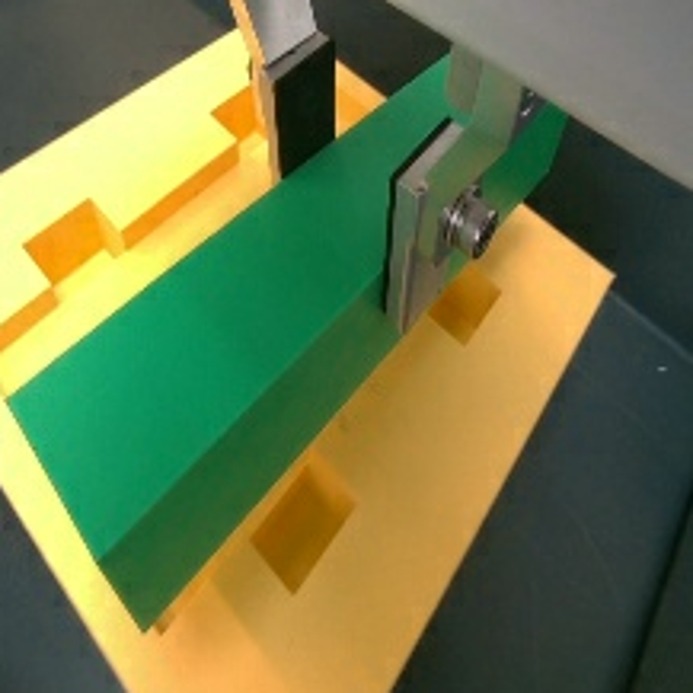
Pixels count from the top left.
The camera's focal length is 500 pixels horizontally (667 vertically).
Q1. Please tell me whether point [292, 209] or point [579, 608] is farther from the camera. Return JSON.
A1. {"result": "point [579, 608]"}

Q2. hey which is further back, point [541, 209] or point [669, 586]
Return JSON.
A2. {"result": "point [541, 209]"}

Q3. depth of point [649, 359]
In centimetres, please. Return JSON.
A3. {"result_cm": 29.1}

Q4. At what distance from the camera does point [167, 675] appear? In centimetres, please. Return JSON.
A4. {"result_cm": 14.1}

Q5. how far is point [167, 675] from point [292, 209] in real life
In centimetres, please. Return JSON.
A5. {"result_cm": 10.7}

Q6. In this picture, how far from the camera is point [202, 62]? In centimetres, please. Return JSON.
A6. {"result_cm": 27.4}

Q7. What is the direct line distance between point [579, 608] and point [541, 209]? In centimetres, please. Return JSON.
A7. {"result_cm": 18.0}

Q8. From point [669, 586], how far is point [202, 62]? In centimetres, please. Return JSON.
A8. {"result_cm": 30.2}

